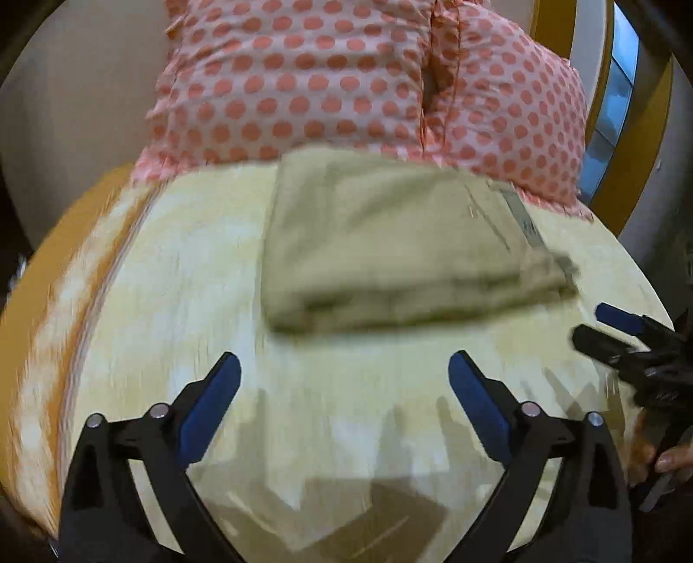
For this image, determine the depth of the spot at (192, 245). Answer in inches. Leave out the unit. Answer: 8.4
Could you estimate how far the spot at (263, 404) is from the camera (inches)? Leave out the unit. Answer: 5.2
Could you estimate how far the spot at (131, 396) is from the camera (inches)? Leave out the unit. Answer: 4.5
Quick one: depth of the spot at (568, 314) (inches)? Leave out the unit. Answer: 8.2
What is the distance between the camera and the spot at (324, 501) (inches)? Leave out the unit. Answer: 3.9
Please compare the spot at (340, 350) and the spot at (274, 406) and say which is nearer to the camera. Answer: spot at (274, 406)
